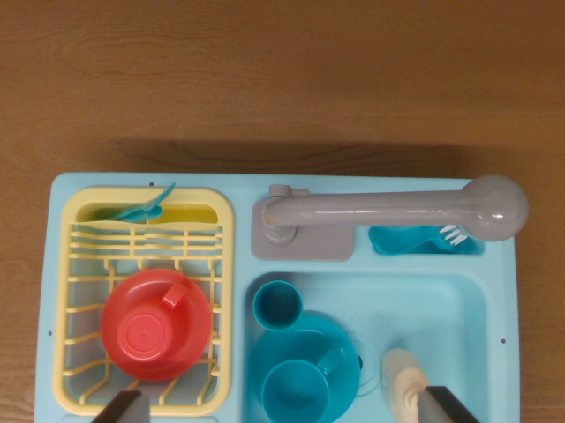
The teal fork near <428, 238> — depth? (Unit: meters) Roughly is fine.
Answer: 0.46 meters.
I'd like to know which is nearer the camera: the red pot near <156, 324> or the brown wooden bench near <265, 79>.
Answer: The red pot.
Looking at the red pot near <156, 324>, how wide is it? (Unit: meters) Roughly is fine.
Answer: 0.10 meters.
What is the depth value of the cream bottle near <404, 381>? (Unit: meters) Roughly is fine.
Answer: 0.41 meters.
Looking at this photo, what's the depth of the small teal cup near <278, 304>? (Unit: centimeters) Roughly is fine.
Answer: 50 centimeters.
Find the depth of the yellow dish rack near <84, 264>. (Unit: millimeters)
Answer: 468 millimeters.
